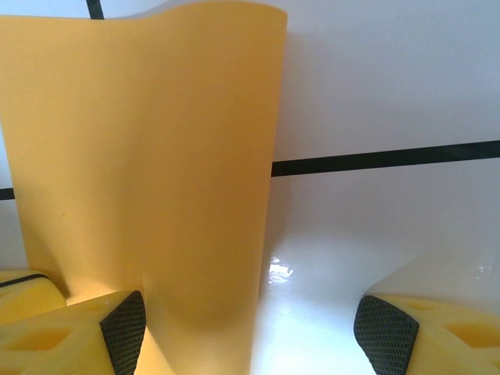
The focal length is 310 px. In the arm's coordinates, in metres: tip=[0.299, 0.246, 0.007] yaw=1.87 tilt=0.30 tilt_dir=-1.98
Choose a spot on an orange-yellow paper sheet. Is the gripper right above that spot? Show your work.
Orange-yellow paper sheet: at (139, 121)
Where the gripper would land: (256, 304)
Offset right in the picture ≈ -0.030 m
Offset up in the picture ≈ 0.054 m
Picture right, in the arm's axes = (cos(yaw), sin(yaw)) = (cos(1.87), sin(1.87)) = (-0.295, 0.956)
Picture up, in the arm's axes = (-sin(yaw), cos(yaw)) = (-0.956, -0.295)
Move = offset right × picture right + offset up × picture up = -0.030 × (-0.295, 0.956) + 0.054 × (-0.956, -0.295) = (-0.043, -0.045) m
Goal = tip + move = (0.299, 0.246) + (-0.043, -0.045) = (0.256, 0.201) m
Distance to move = √((-0.043)² + (-0.045)²) = 0.062 m
Lined up (within 0.02 m)? 0.062 ≥ 0.02, so no
